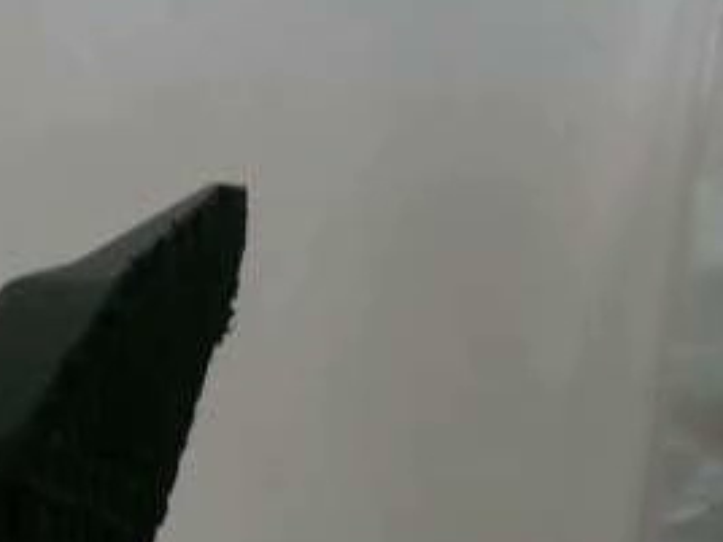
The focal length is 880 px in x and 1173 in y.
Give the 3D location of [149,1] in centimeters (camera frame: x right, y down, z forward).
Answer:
(-11.7, -11.6, 51.8)

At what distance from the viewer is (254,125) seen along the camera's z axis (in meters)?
0.525

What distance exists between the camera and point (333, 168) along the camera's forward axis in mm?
521

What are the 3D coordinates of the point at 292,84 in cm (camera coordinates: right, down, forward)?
(-3.7, -8.1, 51.4)

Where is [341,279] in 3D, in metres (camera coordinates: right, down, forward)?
(-0.009, 0.003, 0.538)

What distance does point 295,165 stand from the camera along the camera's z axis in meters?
0.526

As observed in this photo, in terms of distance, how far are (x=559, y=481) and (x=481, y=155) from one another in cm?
16.5

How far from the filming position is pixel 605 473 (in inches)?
21.08

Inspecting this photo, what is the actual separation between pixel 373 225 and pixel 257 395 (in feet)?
0.374

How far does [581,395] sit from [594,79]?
0.483 feet

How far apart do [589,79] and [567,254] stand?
0.261 ft

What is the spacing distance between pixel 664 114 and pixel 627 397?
0.134 meters

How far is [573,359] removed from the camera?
522 millimetres

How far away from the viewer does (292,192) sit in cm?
53.1

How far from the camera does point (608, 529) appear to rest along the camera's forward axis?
21.45 inches

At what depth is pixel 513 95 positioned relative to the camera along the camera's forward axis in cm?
48.9

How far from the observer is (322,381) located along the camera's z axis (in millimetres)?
558

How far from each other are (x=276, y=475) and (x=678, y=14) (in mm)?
328
